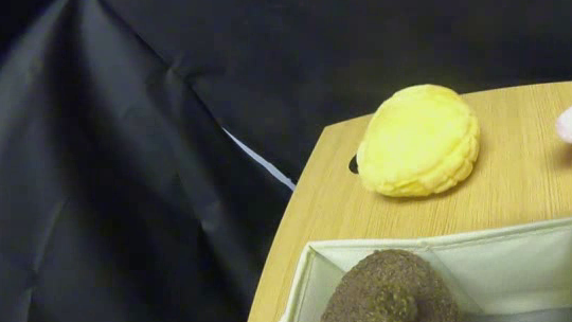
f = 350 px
> How far away from the viewer does point (404, 32) sit? (in mm) A rough figure will do. Tell me briefly.
Looks like 592 mm.
> Between point (161, 300) and point (311, 193), which is at greater depth? Tell me briefly.
Point (161, 300), I'd say.
> Estimate the distance between the camera and point (290, 90). (in mm) A rough figure will do. Tell me briefly.
I'd estimate 832 mm.
> Does point (192, 59) appear deeper in the image than point (397, 144)? Answer yes or no.
Yes
> what is distance of point (471, 208) to the camera
(in mm) A rough figure will do. Tell me briefly.
Its depth is about 362 mm.
